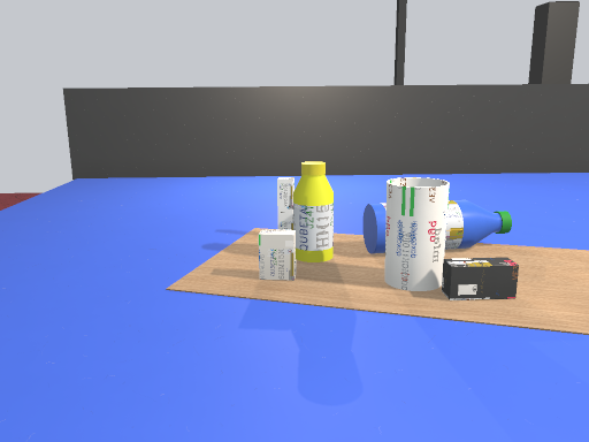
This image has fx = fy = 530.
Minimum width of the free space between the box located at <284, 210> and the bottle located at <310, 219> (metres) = 0.06
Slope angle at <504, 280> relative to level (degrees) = 90
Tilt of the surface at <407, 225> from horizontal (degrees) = 89
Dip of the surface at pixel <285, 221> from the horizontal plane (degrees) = 90
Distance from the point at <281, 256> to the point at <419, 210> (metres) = 0.16
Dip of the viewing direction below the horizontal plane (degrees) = 14
